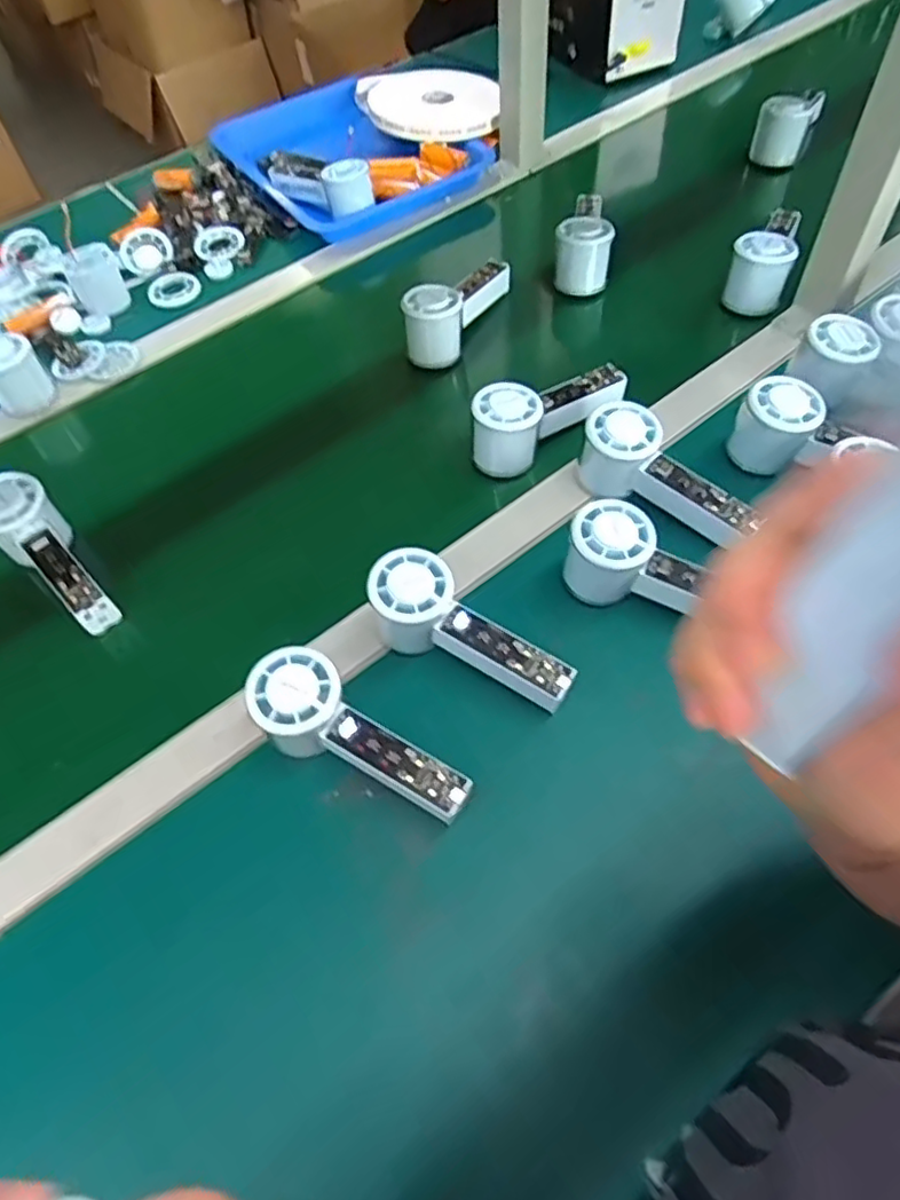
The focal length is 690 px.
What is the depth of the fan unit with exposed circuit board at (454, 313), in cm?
69.0
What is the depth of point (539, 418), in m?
0.571
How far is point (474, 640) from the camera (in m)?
0.443
